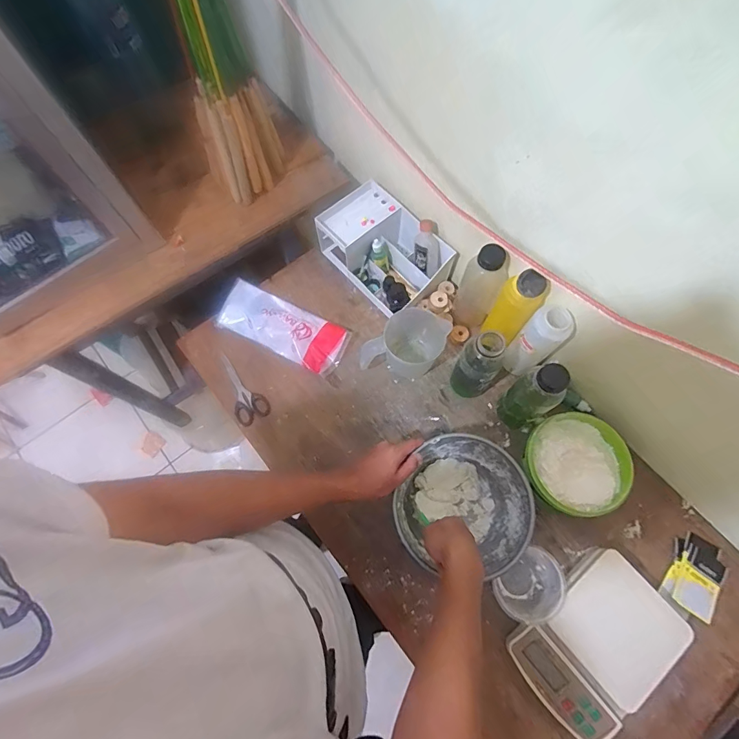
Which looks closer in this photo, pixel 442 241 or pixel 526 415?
pixel 526 415

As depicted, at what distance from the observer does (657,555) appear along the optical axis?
64.7 cm

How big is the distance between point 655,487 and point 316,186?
2.652 feet

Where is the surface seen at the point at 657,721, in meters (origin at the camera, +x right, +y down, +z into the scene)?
(0.401, 0.490, 0.573)

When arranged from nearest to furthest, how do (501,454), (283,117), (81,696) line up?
(81,696), (501,454), (283,117)

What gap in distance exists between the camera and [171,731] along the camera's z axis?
228 mm

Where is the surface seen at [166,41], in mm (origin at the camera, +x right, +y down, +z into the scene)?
(-475, -766, 962)

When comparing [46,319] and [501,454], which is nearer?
[501,454]

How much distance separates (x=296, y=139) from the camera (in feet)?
2.818

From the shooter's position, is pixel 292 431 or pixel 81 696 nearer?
pixel 81 696

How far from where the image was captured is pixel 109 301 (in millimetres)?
729

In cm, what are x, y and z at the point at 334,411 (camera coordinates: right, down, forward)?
(-6.2, 7.5, 73.8)

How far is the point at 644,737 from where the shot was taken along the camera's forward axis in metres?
0.575

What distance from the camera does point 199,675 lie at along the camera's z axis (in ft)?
0.873

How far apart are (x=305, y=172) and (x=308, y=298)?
24.6 centimetres

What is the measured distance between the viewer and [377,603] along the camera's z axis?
635 millimetres

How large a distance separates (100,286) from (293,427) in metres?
0.421

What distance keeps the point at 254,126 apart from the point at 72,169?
0.963 ft

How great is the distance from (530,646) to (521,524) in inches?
6.63

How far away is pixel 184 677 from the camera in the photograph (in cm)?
25.7

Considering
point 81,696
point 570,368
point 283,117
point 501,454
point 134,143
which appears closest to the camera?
point 81,696

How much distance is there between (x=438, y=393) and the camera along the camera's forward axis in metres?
0.750

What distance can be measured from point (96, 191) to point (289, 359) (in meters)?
0.413
